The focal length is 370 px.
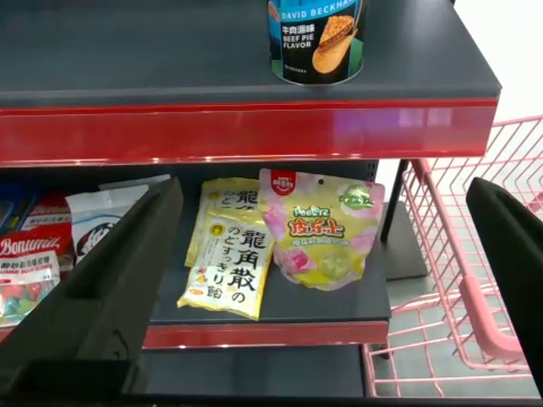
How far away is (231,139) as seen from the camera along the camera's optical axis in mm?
283

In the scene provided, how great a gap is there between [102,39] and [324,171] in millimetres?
331

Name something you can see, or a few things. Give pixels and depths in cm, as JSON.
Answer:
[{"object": "cart", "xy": [489, 328], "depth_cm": 34.1}]

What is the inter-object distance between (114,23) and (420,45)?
0.264 m

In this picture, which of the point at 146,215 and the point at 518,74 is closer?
the point at 146,215

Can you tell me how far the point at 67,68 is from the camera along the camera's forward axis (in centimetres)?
29.6

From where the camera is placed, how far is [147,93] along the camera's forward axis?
10.49 inches

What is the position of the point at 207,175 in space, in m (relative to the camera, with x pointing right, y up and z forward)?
(-0.123, 0.054, 0.736)

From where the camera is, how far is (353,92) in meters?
0.251

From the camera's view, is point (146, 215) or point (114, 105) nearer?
point (146, 215)

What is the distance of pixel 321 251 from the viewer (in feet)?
1.832

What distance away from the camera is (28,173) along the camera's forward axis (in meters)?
0.733

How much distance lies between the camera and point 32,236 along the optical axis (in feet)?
2.193

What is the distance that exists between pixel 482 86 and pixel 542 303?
0.676 ft

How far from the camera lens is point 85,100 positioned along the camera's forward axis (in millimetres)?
271

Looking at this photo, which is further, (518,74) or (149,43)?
(518,74)

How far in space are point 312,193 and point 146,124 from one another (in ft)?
0.931

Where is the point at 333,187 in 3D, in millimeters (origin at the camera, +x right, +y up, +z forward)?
(88, 23, 515)
